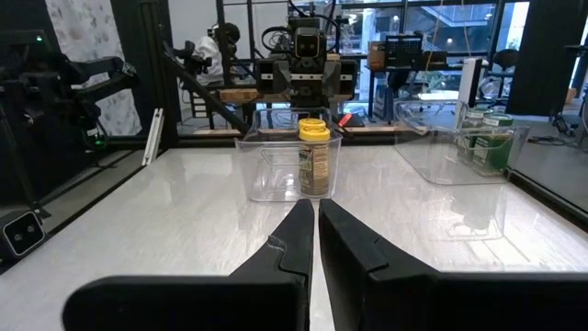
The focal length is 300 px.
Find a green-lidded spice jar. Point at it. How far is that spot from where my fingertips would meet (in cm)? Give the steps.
Where the fingertips would meet: at (321, 216), depth: about 10.9 cm
Green-lidded spice jar: at (492, 146), depth: about 51.9 cm
Ahead = object depth - fingertip depth = 51.9 - 10.9 = 41.0 cm
Right of the fingertips: about 34.0 cm
Down from the fingertips: about -5.2 cm
Straight-line distance = sqrt(ahead^2 + right^2 + down^2) = sqrt(41.0^2 + 34.0^2 + (-5.2)^2) = 53.5 cm
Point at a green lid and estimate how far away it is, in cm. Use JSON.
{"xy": [492, 119], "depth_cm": 52.8}
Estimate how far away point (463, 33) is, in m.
3.324
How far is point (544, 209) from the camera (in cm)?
44.8
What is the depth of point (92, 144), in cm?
77.8
